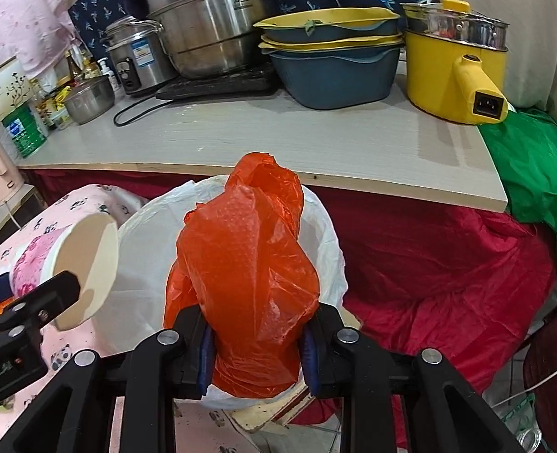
distance the point at x=434, y=198 to the point at x=407, y=51 (inches) = 9.8
straight-line distance the point at x=268, y=56 to the point at x=412, y=136 (inches) = 13.8
far object the point at x=407, y=51 vs the point at x=61, y=90 = point at x=61, y=90
estimated 3D distance, the point at x=61, y=90 to the point at x=38, y=165 (inches) = 19.2
closest to lens, the point at x=268, y=56 or the point at x=363, y=133 = point at x=363, y=133
closer to viewer the point at x=38, y=165 vs the point at x=434, y=198 = point at x=434, y=198
depth at the point at x=412, y=136 (inches) = 12.5
